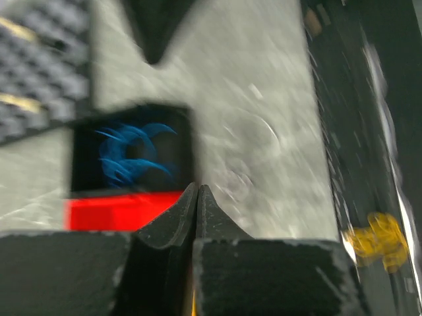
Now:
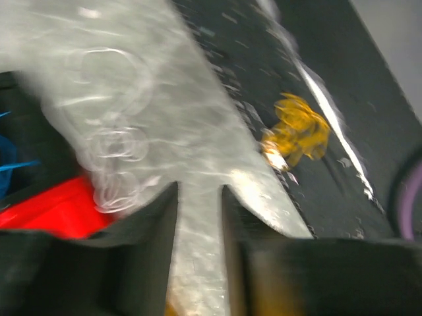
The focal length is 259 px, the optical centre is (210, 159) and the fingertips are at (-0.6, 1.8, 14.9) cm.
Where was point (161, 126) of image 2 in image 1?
[270, 186]
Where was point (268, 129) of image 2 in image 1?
[352, 226]
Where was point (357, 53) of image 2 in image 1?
out of view
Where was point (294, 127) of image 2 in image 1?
[379, 237]
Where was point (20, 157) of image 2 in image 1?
[159, 160]
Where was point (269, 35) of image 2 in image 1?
[382, 162]
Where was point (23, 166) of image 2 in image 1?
[157, 166]
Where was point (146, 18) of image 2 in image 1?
[294, 110]
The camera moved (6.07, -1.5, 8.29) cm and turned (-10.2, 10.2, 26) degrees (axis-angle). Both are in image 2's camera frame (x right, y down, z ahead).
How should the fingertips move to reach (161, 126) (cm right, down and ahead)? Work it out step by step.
Match in image 1: (270, 186)
Lens distortion: small
Corrected for the turn = (270, 186) rotated by (10.2, -10.2, -26) degrees = (220, 123)
Disparity in x = 220 - 161 = 59 px
Pixels from centre = 220 - 210 = 10 px
Depth = (focal length * move right - pixels from centre * move ahead) / disparity = (259 * 6.07 - 10 * 8.29) / 59 = (1572.13 - 82.9) / 59 = 1489.23 / 59 = 25.2 cm
Right of the camera = (x - centre x) * depth / focal length = (161 - 210) * 25.2 / 259 = -4.8 cm
Down from the camera = (y - centre y) * depth / focal length = (126 - 159) * 25.2 / 259 = -3.2 cm
Offset = (right, down, depth) - fingertips = (-4.8, -3.2, 25.2) - (-0.6, 1.8, 14.9) = (-4.2, -5.0, 10.3) cm
Between the fingers? no
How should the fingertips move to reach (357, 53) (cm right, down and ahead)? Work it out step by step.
Match in image 1: out of view, so can't triangulate
Depth by eye ≈ 20.4 cm
Right of the camera ≈ 11.7 cm
Down from the camera ≈ -8.5 cm
Offset = (right, down, depth) - fingertips = (11.7, -8.5, 20.4) - (-0.6, 1.8, 14.9) = (12.3, -10.3, 5.5) cm
Between the fingers? no
